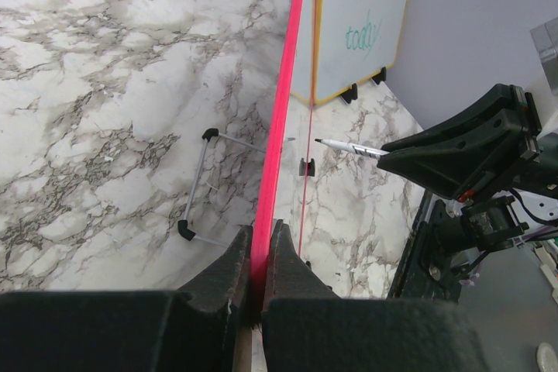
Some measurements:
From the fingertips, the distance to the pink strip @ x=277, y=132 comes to 4.5 cm.
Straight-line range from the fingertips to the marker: 23.1 cm.
